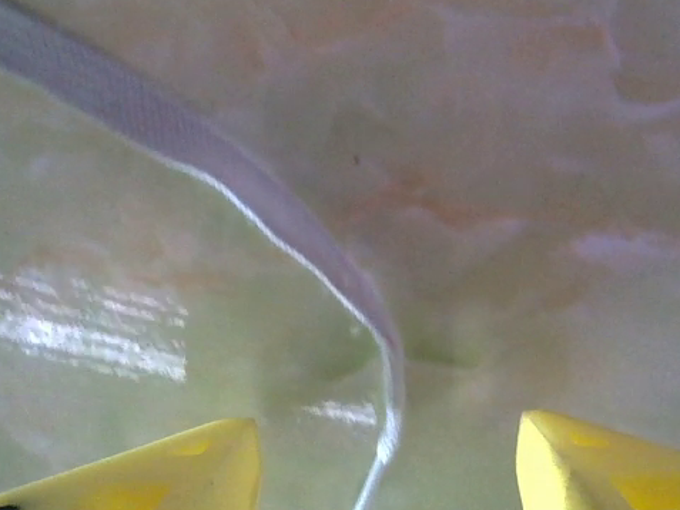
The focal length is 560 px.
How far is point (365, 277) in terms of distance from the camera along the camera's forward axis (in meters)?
0.098

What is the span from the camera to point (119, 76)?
8.9 centimetres

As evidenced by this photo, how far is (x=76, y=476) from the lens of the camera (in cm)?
7.6

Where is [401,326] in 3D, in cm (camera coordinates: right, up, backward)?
(1.1, -1.3, -10.0)

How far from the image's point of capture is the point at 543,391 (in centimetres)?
10.3

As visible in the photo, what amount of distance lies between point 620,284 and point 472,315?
1.06 inches

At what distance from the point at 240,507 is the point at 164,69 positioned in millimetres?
69

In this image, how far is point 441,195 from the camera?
9.3 cm

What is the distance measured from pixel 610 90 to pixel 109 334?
0.316ft

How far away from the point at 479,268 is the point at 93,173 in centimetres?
6.7

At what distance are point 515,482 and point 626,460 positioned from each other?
0.042 metres

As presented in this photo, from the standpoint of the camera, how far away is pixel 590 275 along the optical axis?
0.095 metres

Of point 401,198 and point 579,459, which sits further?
point 401,198

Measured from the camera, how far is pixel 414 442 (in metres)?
0.107

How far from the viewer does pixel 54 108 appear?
0.091 metres

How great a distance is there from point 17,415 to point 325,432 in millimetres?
58

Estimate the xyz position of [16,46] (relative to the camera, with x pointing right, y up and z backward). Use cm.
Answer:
(-5.1, 3.3, -8.9)

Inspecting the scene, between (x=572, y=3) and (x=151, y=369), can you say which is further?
(x=151, y=369)

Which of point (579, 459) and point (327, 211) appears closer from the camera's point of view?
point (579, 459)

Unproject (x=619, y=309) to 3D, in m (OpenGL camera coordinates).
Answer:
(0.050, -0.010, -0.097)

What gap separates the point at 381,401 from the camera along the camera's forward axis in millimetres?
105
